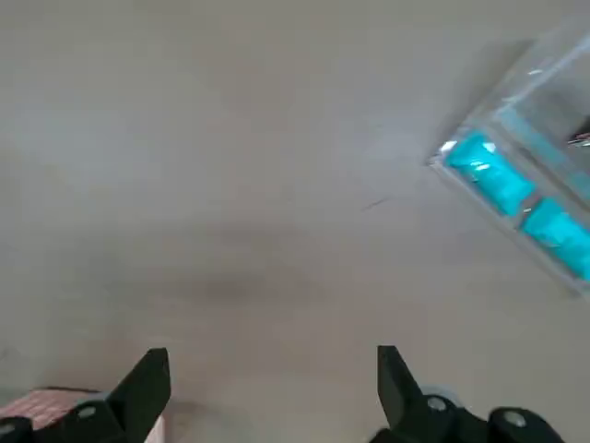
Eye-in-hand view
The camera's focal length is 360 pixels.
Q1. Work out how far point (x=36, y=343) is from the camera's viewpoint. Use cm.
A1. 57.9 cm

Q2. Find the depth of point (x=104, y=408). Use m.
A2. 0.097 m

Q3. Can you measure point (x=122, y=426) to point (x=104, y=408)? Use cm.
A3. 1.0 cm

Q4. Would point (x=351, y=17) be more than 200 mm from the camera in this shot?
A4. yep

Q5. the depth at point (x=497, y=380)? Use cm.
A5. 55.4 cm

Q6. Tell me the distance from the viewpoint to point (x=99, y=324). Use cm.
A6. 57.0 cm

